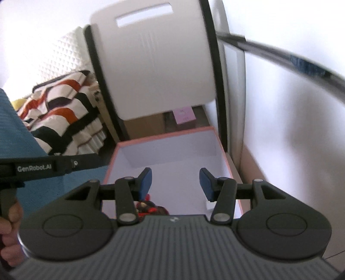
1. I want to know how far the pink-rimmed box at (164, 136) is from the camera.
0.494 meters.
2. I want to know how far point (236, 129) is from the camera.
0.422 meters.
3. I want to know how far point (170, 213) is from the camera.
0.397 meters.
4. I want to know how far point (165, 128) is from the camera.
1.272 meters.
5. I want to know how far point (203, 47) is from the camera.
0.377 meters.
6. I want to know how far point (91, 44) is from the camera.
0.348 meters.
